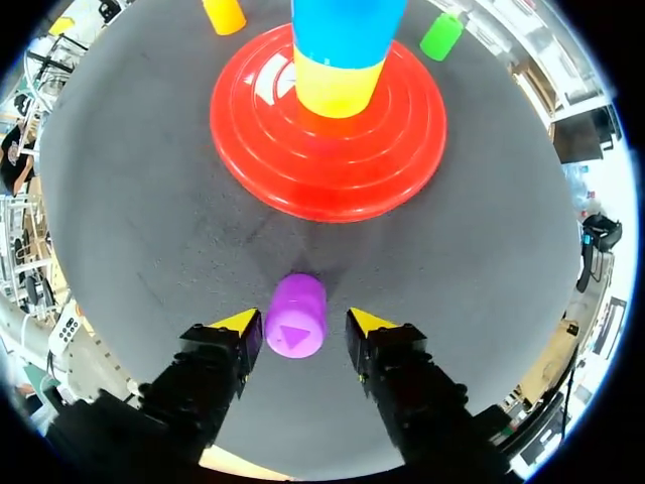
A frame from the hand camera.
Report the point-to-point distance between the surface at (338, 105) and the purple cylinder @ (294, 304). (Unit: mm) Answer: 113 millimeters
Given the surface at (465, 352) and the purple cylinder @ (294, 304), return the one farther from the camera. Answer: The surface at (465, 352)
Tell me the depth offset from the surface at (338, 105) to the surface at (276, 285). (Unit: mm) Answer: 41 millimeters
How far back from the lens is the surface at (263, 110) in mm? Answer: 117 millimeters
Please report the distance between the lens and the surface at (252, 215). (Unit: mm) Answer: 143 millimeters
How far off is the surface at (180, 196) from whoever took this picture in mm? Answer: 143 millimeters
depth of the surface at (158, 162)
(Unit: mm) Answer: 140 millimeters
